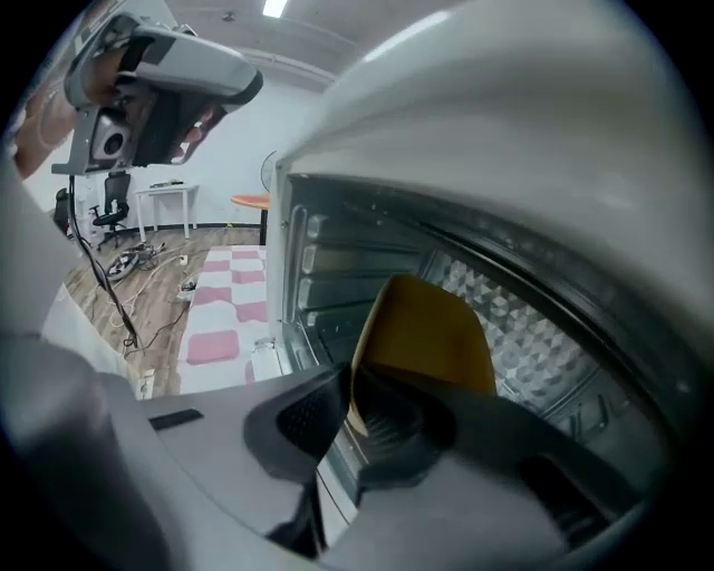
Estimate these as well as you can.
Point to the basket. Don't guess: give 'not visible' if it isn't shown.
not visible

Point to the microwave, then give the depth in millimetres. Don't guess: give 'not visible' if it isn't shown.
column 336, row 268, 199 millimetres

